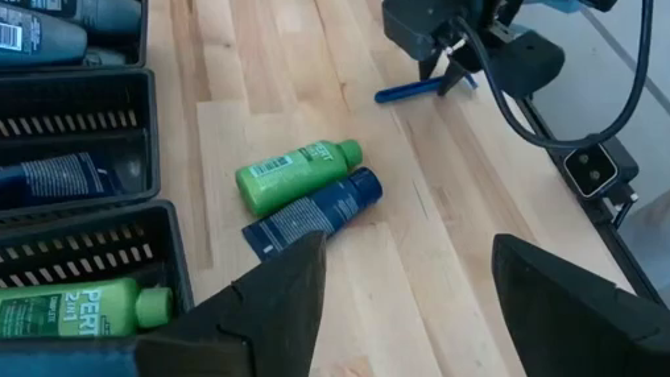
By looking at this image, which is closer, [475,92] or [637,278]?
[637,278]

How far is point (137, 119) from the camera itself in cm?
34.8

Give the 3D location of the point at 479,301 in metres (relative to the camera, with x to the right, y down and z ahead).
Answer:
(0.108, 0.084, 0.313)

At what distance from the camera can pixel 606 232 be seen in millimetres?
364

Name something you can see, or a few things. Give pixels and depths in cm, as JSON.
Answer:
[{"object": "green tube", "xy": [297, 172], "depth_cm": 32.3}, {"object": "dark blue tube", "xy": [315, 208], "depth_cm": 31.9}]

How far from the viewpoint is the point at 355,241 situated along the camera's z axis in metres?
0.328

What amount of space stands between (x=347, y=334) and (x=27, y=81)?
277 mm

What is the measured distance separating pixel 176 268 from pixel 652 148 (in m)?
1.791

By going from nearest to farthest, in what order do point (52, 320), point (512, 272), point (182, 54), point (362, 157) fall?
1. point (512, 272)
2. point (52, 320)
3. point (362, 157)
4. point (182, 54)

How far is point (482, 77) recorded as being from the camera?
464 mm

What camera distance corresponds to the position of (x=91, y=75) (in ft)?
1.025

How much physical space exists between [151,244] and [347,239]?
134 mm

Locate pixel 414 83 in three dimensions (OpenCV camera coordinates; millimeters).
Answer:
(82, -107, 429)

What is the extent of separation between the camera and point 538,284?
0.261ft

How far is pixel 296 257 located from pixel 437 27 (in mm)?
270

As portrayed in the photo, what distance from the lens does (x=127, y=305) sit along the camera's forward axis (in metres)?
0.252

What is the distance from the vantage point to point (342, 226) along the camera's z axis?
0.320m

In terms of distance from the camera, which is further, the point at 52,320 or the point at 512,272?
the point at 52,320
